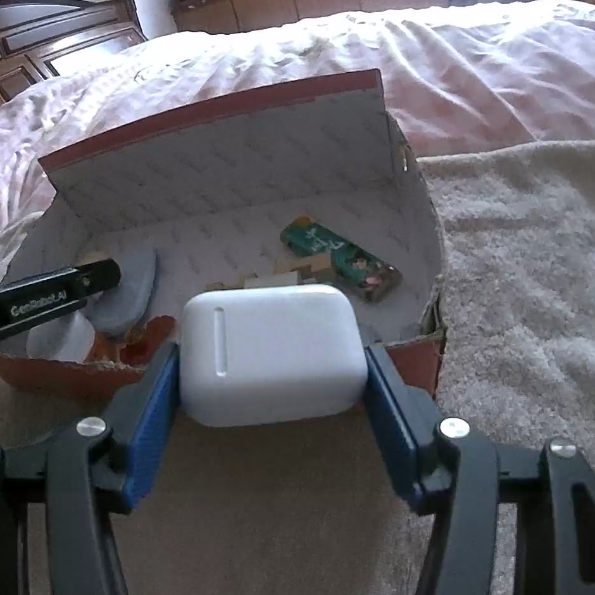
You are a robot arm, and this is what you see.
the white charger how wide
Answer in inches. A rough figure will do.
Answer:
2
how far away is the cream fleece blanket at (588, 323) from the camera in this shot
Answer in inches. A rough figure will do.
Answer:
6
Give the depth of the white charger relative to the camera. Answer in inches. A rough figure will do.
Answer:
4
